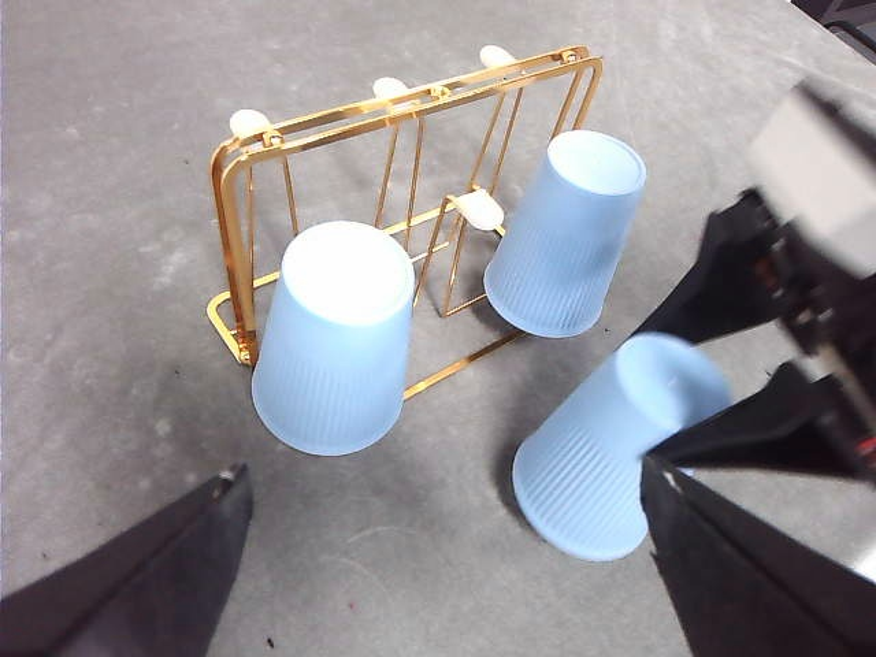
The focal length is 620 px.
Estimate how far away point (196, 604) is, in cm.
10.0
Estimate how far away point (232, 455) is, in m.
0.366
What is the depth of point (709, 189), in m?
0.596
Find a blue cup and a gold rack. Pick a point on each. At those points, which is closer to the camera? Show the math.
Blue cup: pixel (552, 267), depth ≈ 36.6 cm
Gold rack: pixel (281, 140), depth ≈ 26.3 cm
Depths: 26.3 < 36.6
Closer to the camera: gold rack
